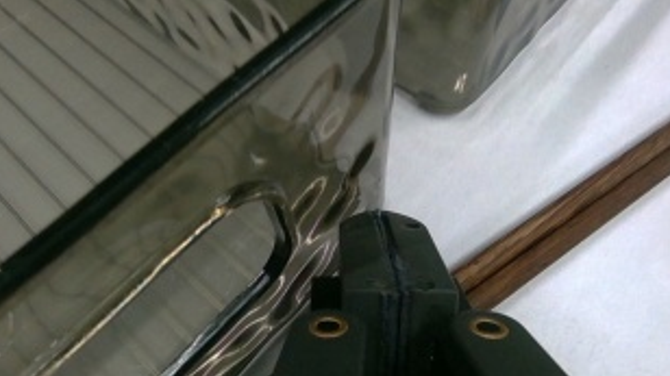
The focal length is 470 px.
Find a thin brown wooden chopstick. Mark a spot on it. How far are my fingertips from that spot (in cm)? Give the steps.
Where the fingertips would meet: pixel (380, 248), depth ≈ 11.2 cm
Thin brown wooden chopstick: pixel (518, 257), depth ≈ 11.9 cm
Ahead = object depth − fingertip depth = 11.9 − 11.2 = 0.7 cm
Right of the fingertips ≈ 3.6 cm
Down from the fingertips ≈ 0.3 cm
Distance = √(ahead² + right² + down²) = √(0.7² + 3.6² + 0.3²) = 3.7 cm
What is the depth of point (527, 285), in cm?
11.6
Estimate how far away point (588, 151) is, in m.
0.131
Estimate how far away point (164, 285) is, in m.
0.120
